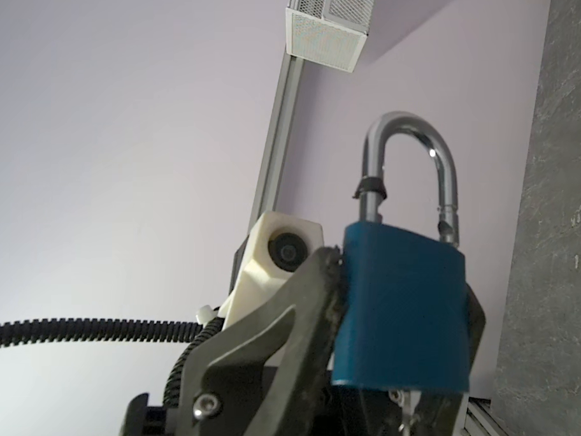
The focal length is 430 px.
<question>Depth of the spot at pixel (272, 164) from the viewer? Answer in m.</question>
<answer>0.664 metres</answer>
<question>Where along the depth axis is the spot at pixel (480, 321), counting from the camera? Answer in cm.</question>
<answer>11.1 centimetres</answer>
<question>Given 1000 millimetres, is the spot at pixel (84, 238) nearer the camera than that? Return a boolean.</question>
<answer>True</answer>
